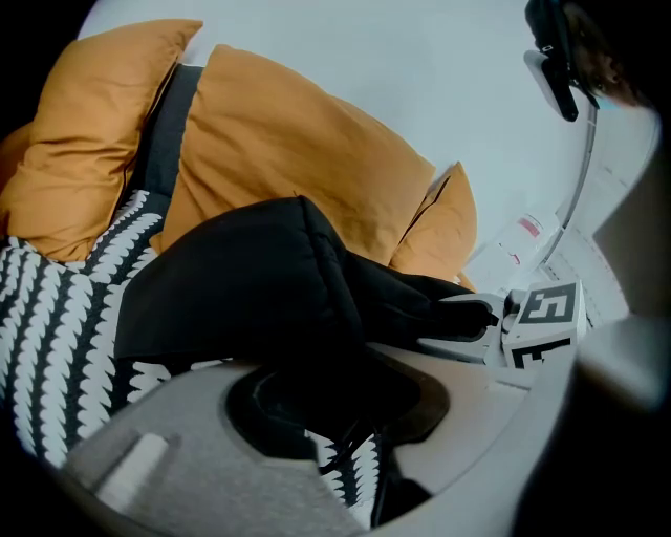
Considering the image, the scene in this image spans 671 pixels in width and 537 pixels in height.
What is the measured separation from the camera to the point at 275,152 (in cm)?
17.3

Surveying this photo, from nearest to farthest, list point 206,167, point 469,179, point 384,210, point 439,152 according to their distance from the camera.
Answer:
point 206,167 < point 384,210 < point 439,152 < point 469,179

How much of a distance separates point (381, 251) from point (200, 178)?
0.34 metres

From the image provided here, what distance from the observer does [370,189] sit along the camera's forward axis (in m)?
0.24

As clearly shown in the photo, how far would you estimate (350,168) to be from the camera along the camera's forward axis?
8.41 inches

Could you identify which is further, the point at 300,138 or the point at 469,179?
the point at 469,179

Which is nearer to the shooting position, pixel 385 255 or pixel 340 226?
pixel 340 226

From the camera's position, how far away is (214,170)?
0.16 m

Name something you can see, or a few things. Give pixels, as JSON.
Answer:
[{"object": "black-and-white patterned cover", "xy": [48, 315]}, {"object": "dark strip", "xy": [167, 115]}, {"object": "pale wall", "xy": [440, 72]}, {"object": "black backpack", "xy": [252, 293]}]

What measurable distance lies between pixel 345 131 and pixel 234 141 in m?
0.15

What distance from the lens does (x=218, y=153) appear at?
15.2cm

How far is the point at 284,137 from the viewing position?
167 millimetres

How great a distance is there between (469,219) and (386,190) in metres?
0.47

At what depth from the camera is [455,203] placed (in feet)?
1.42

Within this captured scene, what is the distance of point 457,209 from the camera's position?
436 mm

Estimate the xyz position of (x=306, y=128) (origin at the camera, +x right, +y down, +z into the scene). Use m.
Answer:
(-0.036, -0.184, 0.168)

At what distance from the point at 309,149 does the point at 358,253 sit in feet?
0.64

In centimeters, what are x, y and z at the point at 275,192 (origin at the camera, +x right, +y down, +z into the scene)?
(-8.1, -10.2, 19.7)
